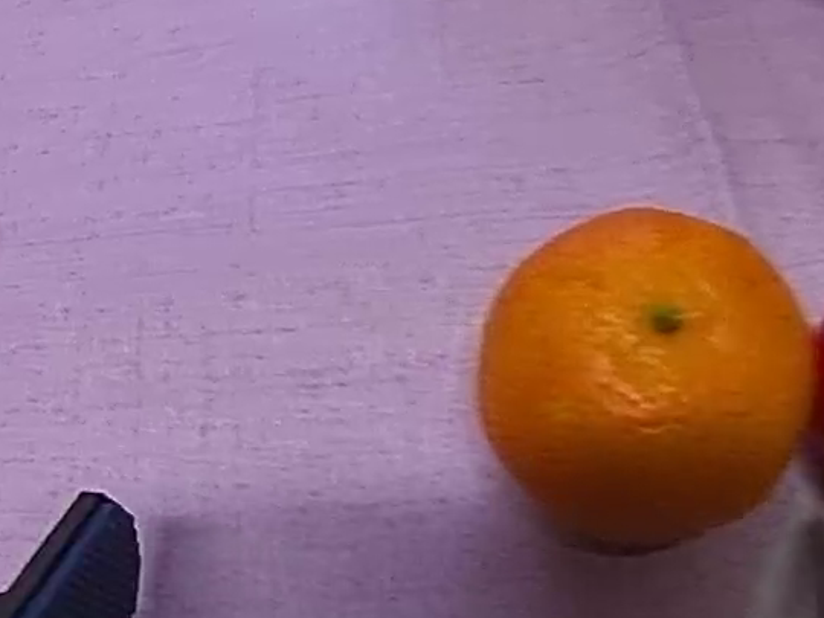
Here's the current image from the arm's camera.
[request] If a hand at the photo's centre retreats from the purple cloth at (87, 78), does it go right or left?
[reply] Right.
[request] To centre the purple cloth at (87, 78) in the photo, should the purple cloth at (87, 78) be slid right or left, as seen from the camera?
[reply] Right.
